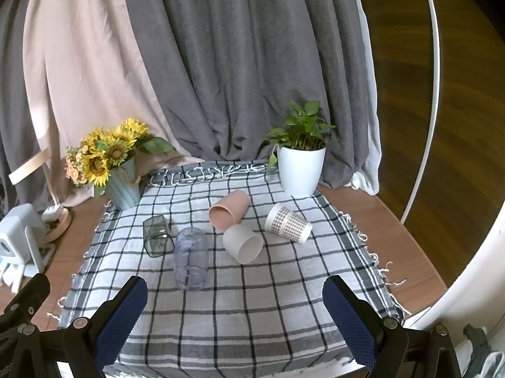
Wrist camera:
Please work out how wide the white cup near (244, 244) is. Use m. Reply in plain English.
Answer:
To fit around the white cup near (244, 244), the fingers should spread 0.083 meters.
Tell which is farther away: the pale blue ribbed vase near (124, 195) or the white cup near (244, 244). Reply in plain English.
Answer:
As for the pale blue ribbed vase near (124, 195) and the white cup near (244, 244), the farther away is the pale blue ribbed vase.
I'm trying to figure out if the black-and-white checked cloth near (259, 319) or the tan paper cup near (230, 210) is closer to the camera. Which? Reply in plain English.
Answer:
Out of the black-and-white checked cloth near (259, 319) and the tan paper cup near (230, 210), closest to the camera is the black-and-white checked cloth.
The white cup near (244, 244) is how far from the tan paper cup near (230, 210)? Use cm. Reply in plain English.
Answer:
Going straight from the tan paper cup near (230, 210) to the white cup near (244, 244) covers 10.6 centimeters.
